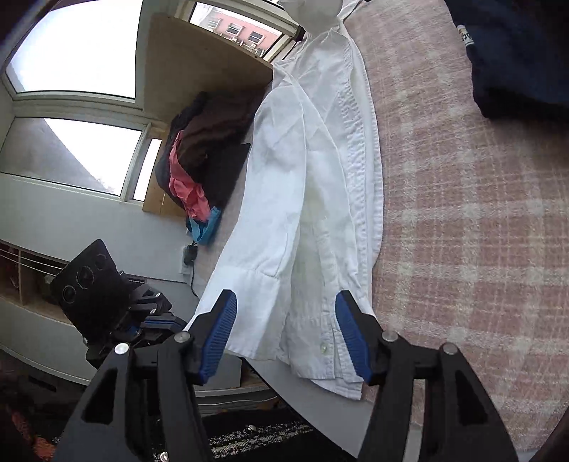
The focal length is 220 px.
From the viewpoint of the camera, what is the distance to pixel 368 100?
0.166 metres

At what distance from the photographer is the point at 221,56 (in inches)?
15.88

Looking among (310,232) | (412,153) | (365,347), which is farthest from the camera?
(310,232)

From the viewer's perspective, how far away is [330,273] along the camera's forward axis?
177 mm

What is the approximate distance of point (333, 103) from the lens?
0.210 meters

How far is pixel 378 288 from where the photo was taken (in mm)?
135

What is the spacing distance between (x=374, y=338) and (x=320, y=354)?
0.108 m

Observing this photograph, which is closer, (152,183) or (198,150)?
(198,150)

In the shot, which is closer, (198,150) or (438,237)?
(438,237)

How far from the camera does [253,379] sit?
1.086 m

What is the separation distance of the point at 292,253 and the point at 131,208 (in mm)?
935

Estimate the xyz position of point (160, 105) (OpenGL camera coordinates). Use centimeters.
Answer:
(-49.8, 52.1, -64.7)

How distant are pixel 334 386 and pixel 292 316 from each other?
80 millimetres

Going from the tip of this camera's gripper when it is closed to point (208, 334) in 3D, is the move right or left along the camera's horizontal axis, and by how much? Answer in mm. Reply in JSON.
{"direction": "left", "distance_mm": 33}

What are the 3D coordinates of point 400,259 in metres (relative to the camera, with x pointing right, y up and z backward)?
(0.073, -0.015, -0.125)

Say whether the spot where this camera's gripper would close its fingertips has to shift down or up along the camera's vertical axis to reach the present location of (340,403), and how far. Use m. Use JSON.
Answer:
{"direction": "down", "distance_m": 0.098}

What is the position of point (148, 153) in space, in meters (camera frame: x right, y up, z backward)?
(-0.671, 0.404, -0.859)

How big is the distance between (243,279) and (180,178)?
0.526 metres

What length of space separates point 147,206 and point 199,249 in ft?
1.121

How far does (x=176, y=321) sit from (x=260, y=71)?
1.887 feet

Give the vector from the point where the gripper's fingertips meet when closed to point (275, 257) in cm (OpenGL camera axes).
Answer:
(-0.9, 2.1, -2.8)

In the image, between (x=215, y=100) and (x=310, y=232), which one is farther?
(x=215, y=100)

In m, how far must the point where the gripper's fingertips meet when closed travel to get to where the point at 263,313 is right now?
0.026

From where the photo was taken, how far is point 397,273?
0.409ft

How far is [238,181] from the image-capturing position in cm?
47.3

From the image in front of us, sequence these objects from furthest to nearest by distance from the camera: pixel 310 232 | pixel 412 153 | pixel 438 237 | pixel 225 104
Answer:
pixel 225 104
pixel 310 232
pixel 412 153
pixel 438 237

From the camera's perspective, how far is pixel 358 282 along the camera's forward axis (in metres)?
0.150
